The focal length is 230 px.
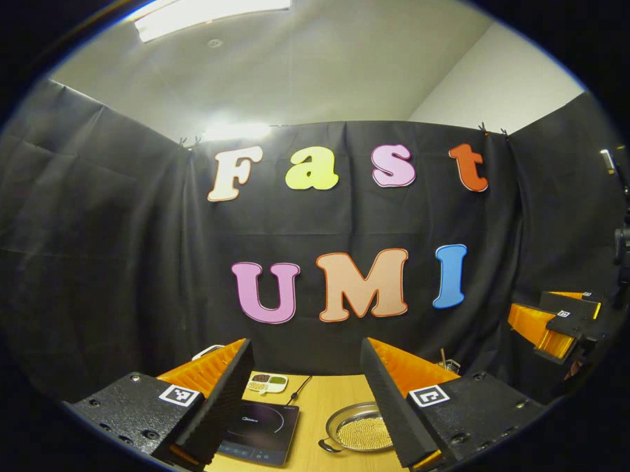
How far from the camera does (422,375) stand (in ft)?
0.27

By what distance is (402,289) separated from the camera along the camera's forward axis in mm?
766

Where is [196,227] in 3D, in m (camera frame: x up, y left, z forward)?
(0.045, 0.551, 0.936)

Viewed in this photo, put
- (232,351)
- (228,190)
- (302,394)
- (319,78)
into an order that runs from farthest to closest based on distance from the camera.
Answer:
(319,78) → (228,190) → (302,394) → (232,351)

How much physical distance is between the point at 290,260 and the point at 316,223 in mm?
189

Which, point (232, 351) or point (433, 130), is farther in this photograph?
point (433, 130)

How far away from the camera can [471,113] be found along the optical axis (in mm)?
800

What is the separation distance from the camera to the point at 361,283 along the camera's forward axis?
0.78 meters

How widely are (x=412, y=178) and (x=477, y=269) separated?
0.51 metres

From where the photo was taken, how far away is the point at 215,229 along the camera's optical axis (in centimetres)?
92.1

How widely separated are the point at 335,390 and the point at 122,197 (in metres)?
1.22

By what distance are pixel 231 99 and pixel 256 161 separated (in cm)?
107.6

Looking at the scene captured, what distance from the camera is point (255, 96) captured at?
1397mm

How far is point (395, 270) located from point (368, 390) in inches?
21.29

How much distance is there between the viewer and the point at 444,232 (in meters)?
0.77

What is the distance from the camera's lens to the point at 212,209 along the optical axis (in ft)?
3.09

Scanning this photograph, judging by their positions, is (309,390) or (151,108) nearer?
(309,390)

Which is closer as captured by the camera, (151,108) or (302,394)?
(302,394)

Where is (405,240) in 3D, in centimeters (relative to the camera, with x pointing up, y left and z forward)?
(-1.8, -33.9, 78.2)

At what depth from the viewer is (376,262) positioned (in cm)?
77.6

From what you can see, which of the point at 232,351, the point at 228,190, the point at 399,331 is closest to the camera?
the point at 232,351

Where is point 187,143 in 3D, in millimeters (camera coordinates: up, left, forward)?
(694, 825, 1157)

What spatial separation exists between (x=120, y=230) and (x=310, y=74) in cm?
161.2
